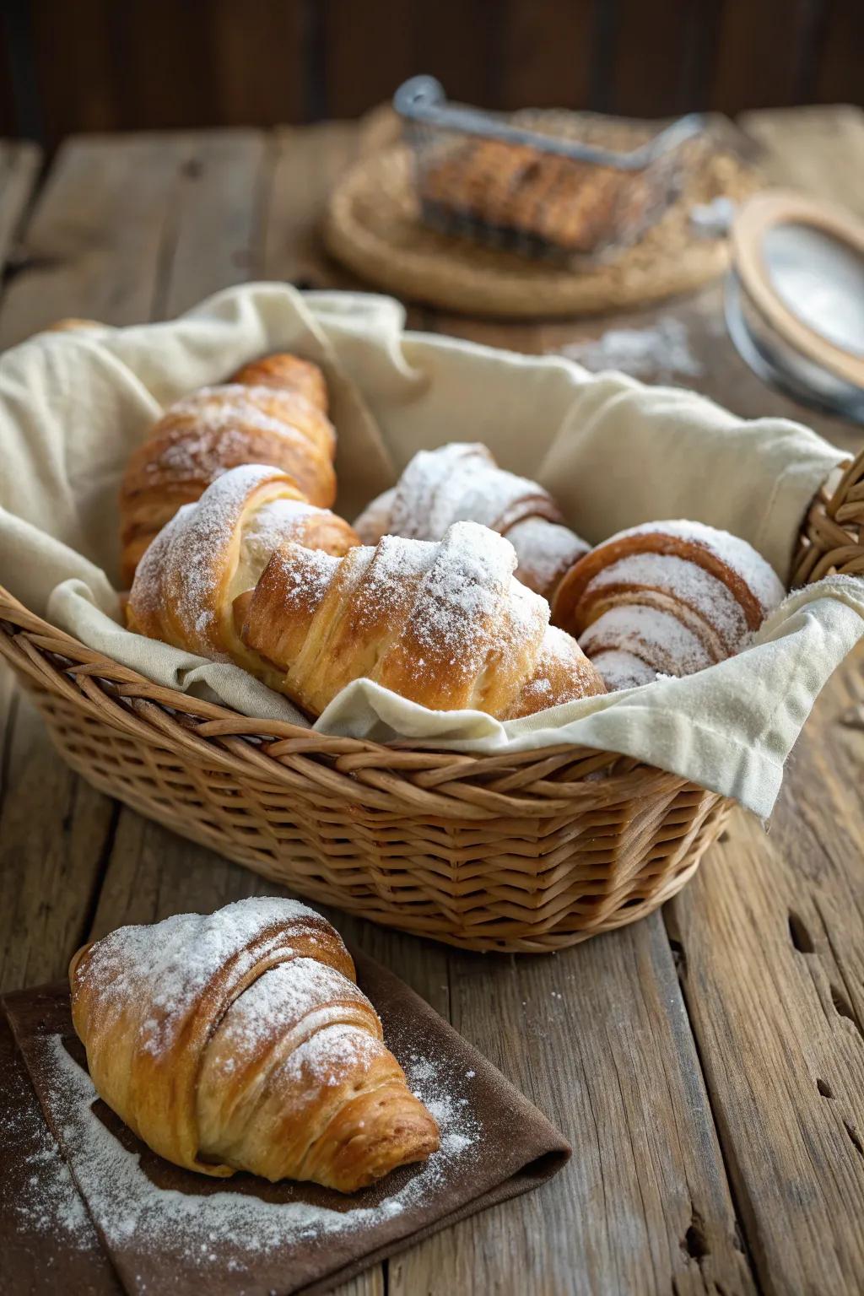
(1) Find the true width of the golden brown croissant at column 247, row 1046. A rough figure will do.
Solution: 10 centimetres.
(2) Before I go further, how long is the golden brown croissant at column 247, row 1046? A rough figure will do.
Solution: 14 centimetres.
(3) How long is the wire basket at column 542, row 175, measured along its longest visible side? A rough figure will do.
Solution: 15 centimetres.
(4) From the camera's point of view, which is nearer: the golden brown croissant at column 247, row 1046 or the wire basket at column 542, row 175?
Solution: The golden brown croissant.
